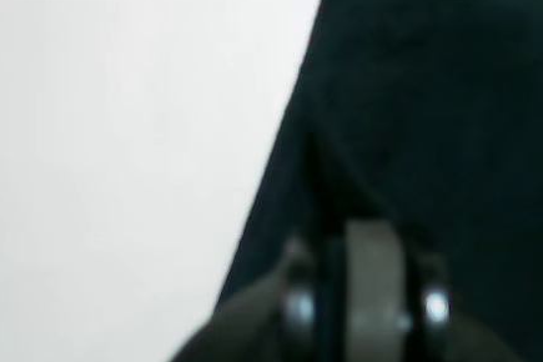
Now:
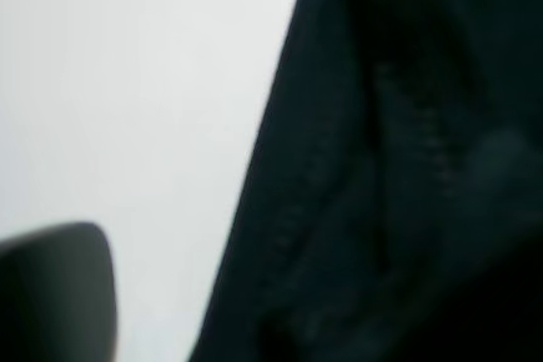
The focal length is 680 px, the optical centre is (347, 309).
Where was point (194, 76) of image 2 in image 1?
[89, 289]
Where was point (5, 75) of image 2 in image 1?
out of view
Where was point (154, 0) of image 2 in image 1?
[55, 211]
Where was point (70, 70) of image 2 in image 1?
out of view
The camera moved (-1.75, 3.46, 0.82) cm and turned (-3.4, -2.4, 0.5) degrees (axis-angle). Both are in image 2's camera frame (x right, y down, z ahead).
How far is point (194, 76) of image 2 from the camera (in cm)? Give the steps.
Same point in image 1: (89, 289)
Lens distortion: small
Corrected for the turn = (89, 289) rotated by (3.4, 2.4, -0.5) degrees = (120, 251)
Parallax in y = 251 − 76 = 175 px
Pixels from centre = 251 − 309 = -58 px
Depth = (focal length × move down − pixels from centre × move ahead) ÷ parallax = (680 × 3.46 − (-58) × 0.82) ÷ 175 = (2352.8 − (-47.56)) ÷ 175 = 2400.36 ÷ 175 = 13.7 cm
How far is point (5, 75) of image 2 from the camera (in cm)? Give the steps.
Same point in image 1: out of view, so can't triangulate
Depth by eye ≈ 14.3 cm
